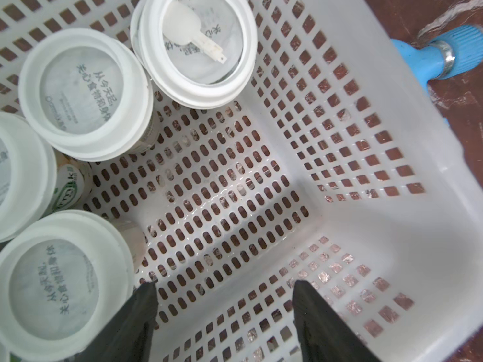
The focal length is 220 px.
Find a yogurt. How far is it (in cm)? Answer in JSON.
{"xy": [82, 94], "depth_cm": 13.1}
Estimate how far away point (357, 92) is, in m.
0.120
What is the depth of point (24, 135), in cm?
12.2
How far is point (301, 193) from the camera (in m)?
0.202
